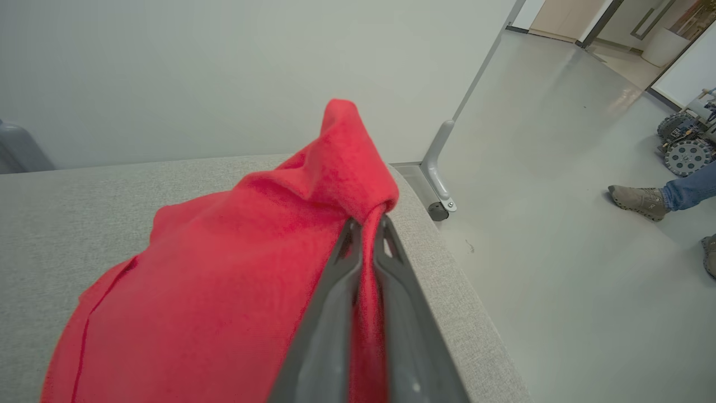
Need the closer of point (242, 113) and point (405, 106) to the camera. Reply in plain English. Closer: point (242, 113)
